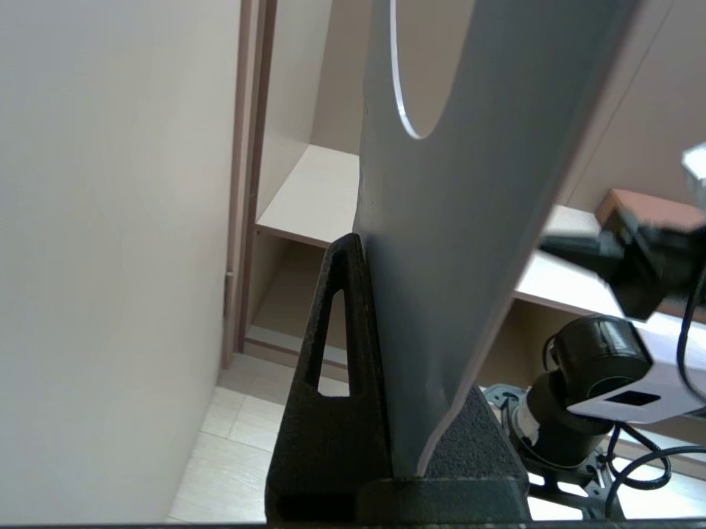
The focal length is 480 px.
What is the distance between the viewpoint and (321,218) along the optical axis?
1.12 meters

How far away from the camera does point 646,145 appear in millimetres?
1186

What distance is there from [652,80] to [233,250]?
39.33 inches

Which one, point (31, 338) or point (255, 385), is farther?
point (255, 385)

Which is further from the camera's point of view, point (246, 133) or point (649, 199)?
point (649, 199)

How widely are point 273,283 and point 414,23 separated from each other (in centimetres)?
76.9

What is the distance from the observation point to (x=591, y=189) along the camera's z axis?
4.172 feet

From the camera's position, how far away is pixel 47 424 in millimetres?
410

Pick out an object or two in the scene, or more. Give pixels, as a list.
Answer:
- sign [460, 191]

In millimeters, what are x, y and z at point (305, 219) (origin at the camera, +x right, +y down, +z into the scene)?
(-109, -103, 1101)

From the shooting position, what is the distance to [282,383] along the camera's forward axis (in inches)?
46.81

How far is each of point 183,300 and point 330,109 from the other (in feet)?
2.71

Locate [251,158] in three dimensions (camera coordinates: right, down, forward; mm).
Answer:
(-203, -213, 953)

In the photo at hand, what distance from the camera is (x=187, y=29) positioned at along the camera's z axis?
1.818ft

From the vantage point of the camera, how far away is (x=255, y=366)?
1.22 m

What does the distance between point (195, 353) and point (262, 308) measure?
1.374ft

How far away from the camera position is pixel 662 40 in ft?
3.48

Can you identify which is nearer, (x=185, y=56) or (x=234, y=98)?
(x=185, y=56)
